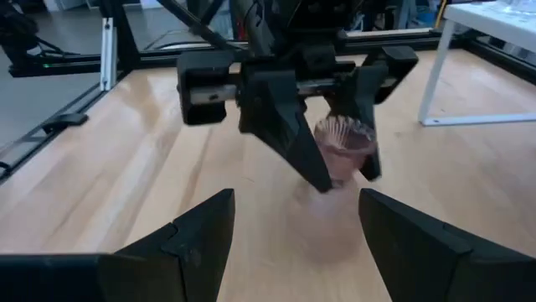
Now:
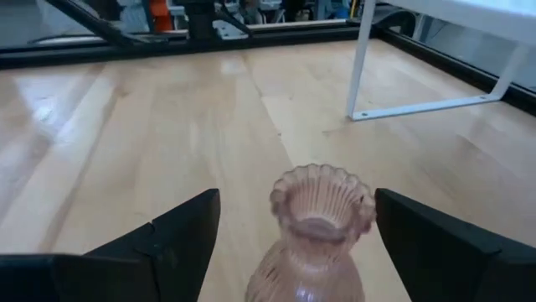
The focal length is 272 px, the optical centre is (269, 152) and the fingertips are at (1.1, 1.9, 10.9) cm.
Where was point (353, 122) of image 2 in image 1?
[423, 127]
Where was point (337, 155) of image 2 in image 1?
[403, 155]
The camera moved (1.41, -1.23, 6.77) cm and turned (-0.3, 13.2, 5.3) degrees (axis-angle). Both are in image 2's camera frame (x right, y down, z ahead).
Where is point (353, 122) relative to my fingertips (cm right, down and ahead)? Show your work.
Match in image 1: (423, 127)
Lens distortion: small
With the camera's turn undone = (423, 127) rotated by (0.3, -13.2, -5.3) degrees = (346, 118)
Parallax in x = 346 - 353 = -7 px, too small to triangulate
Depth: about 31.2 cm
Right of the camera: about 9.6 cm
Down from the camera: about -3.6 cm
From the fingertips = (right, down, depth) - fingertips = (9.6, -3.6, 31.2) - (1.1, 1.9, 10.9) = (8.5, -5.5, 20.3) cm
Would closing now pinch that exact spot? no
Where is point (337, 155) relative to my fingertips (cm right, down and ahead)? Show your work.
Match in image 1: (403, 155)
Lens distortion: small, but the shift is too small to rely on once the turn is undone
Depth: about 26.4 cm
Right of the camera = (x - centre x) * depth / focal length = (337 - 269) * 26.4 / 272 = 6.6 cm
Down from the camera = (y - centre y) * depth / focal length = (155 - 152) * 26.4 / 272 = 0.3 cm
From the fingertips = (right, down, depth) - fingertips = (6.6, 0.3, 26.4) - (1.1, 1.9, 10.9) = (5.5, -1.6, 15.5) cm
Would closing now pinch that exact spot? no
